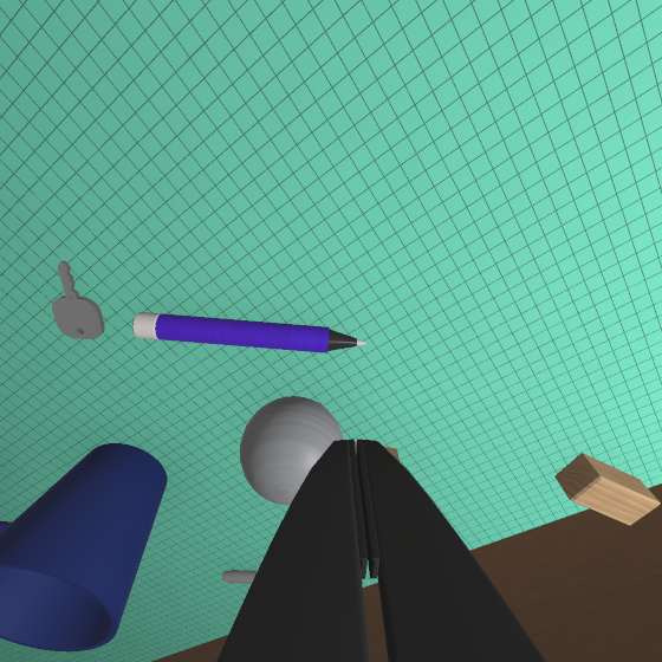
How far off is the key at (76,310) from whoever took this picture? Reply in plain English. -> The distance between the lens and the key at (76,310) is 21.0 centimetres.
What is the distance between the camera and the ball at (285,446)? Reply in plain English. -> The depth of the ball at (285,446) is 18.8 centimetres.
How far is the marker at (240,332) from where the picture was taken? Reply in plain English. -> The depth at the marker at (240,332) is 20.1 centimetres.
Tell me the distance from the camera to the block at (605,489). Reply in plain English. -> From where the picture was taken, the block at (605,489) is about 23.7 centimetres away.
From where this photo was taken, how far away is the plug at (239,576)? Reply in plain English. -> The plug at (239,576) appears at a camera distance of 32.3 centimetres.
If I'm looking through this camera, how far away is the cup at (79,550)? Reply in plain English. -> The cup at (79,550) sits 19.1 centimetres from the camera.
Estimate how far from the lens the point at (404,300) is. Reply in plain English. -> The distance from the camera to the point at (404,300) is 20.5 centimetres.
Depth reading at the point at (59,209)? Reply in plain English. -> The point at (59,209) has a depth from the camera of 18.8 centimetres.
